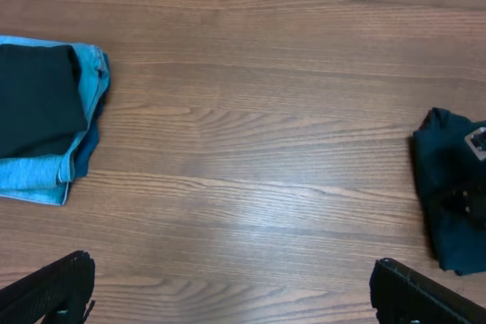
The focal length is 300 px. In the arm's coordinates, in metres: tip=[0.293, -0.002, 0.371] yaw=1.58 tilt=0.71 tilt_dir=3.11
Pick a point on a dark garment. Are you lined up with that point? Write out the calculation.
Dark garment: pixel (14, 116)
Going straight down, the gripper lands at: (226, 245)
Gap right in the picture ≈ -0.290 m
Gap up in the picture ≈ 0.168 m
Picture right, in the arm's axes = (cos(yaw), sin(yaw)) = (cos(1.58), sin(1.58)) = (-0.009, 1.000)
Picture up, in the arm's axes = (-sin(yaw), cos(yaw)) = (-1.000, -0.009)
Move = gap right × picture right + gap up × picture up = -0.290 × (-0.009, 1.000) + 0.168 × (-1.000, -0.009) = (-0.165, -0.292) m
Goal = tip + move = (0.293, -0.002) + (-0.165, -0.292) = (0.128, -0.294) m
Length of the move = √((-0.165)² + (-0.292)²) = 0.335 m
Lined up (within 0.02 m)? 0.335 ≥ 0.02, so no
